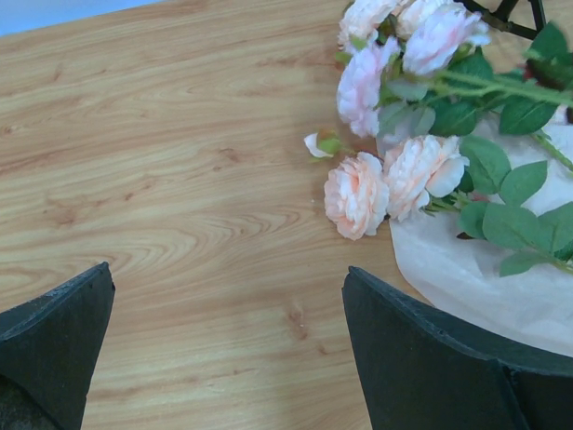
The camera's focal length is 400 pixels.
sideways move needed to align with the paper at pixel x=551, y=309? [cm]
Right 26.4 centimetres
